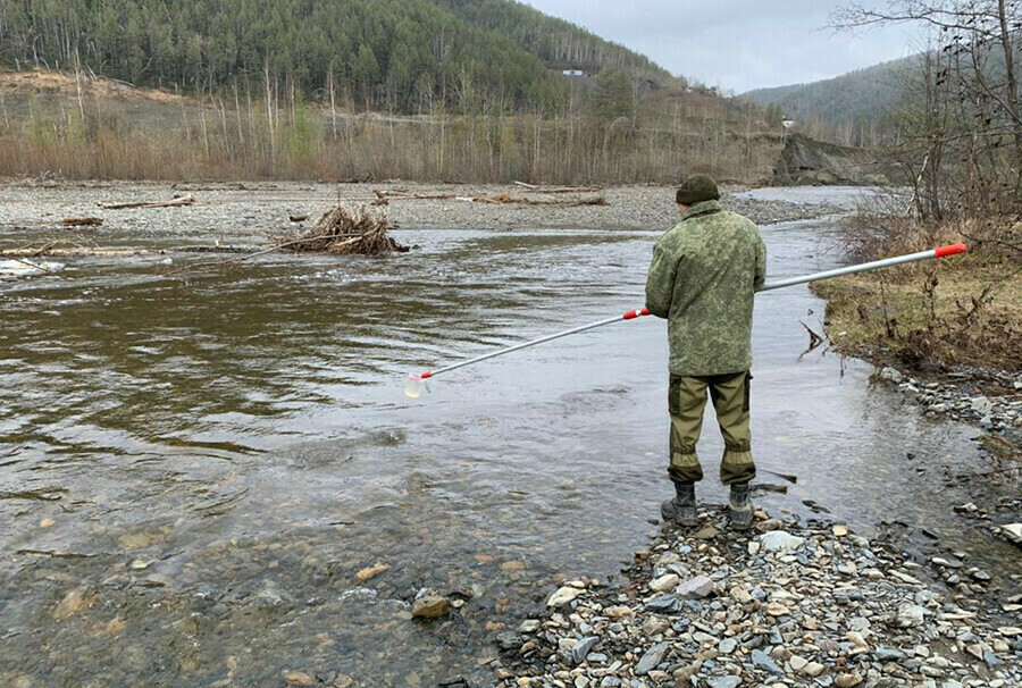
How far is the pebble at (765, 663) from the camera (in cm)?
367.6
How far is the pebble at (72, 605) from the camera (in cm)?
445.3
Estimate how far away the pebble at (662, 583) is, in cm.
448.4
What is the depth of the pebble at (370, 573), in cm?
480.5
